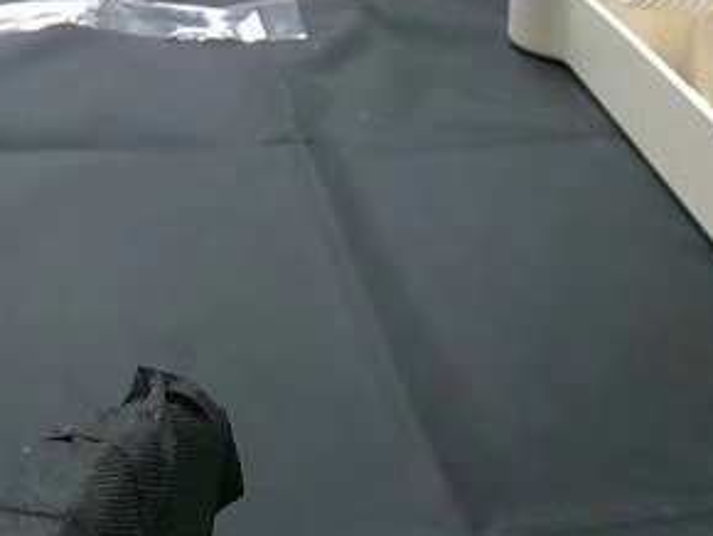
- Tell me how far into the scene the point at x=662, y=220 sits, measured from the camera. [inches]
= 11.9
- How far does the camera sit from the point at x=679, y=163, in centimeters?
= 31.3
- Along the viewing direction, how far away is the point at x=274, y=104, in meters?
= 0.364
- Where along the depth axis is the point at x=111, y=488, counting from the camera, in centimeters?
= 7.8
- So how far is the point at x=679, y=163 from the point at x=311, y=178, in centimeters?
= 11.8
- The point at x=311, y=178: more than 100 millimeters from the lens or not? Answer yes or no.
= Yes.
